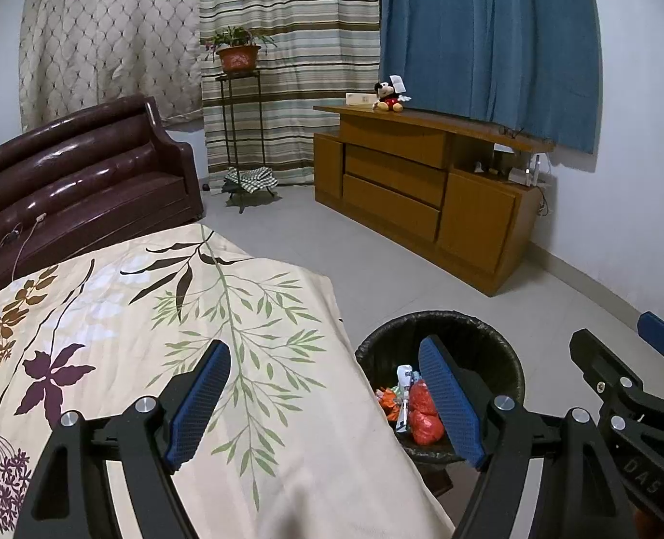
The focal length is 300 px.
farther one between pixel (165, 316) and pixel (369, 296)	pixel (369, 296)
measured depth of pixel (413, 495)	154 mm
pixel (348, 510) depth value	145 mm
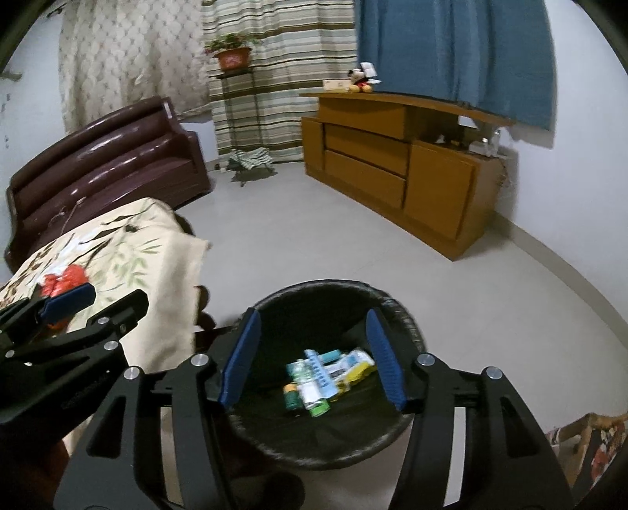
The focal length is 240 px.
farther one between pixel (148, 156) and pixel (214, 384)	pixel (148, 156)
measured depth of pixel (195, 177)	1654 mm
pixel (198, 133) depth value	2000 mm
